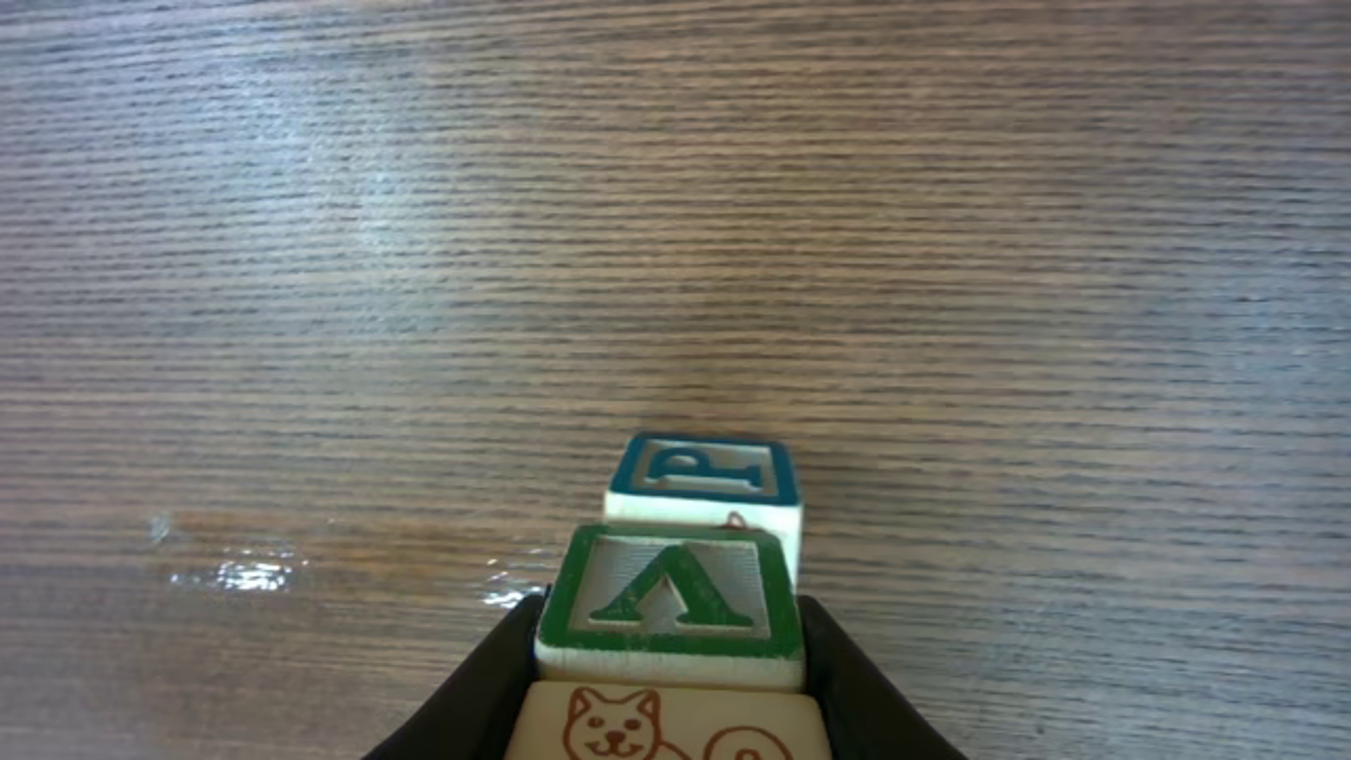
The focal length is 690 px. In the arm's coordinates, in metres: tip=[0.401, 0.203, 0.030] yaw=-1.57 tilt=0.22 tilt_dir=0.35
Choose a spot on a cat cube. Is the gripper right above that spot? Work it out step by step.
Cat cube: pixel (672, 604)
Where the gripper would land: (667, 629)
Error right in the picture ≈ 0.001 m
Error up in the picture ≈ 0.010 m
Picture right, in the arm's axes = (cos(yaw), sin(yaw)) = (cos(-1.57), sin(-1.57)) = (0.001, -1.000)
Picture up, in the arm's axes = (-sin(yaw), cos(yaw)) = (1.000, 0.001)
Move = error right × picture right + error up × picture up = 0.001 × (0.001, -1.000) + 0.010 × (1.000, 0.001) = (0.010, -0.001) m
Goal = tip + move = (0.401, 0.203) + (0.010, -0.001) = (0.411, 0.202) m
Distance to move = √(0.010² + (-0.001)²) = 0.010 m
Lined up (within 0.02 m)? 0.010 < 0.02, so yes
